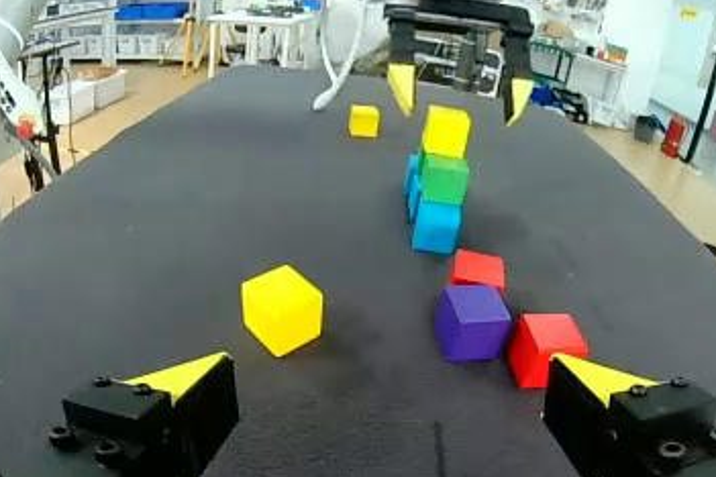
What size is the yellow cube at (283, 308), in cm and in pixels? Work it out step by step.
Real size ≈ 4.3 cm
Opposite edges: (266, 271), (301, 347)
Size in the image = sqrt((301 - 266)^2 + (347 - 271)^2) = 84 px
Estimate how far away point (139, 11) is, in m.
3.782
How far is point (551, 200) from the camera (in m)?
0.438
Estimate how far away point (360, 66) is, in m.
4.306
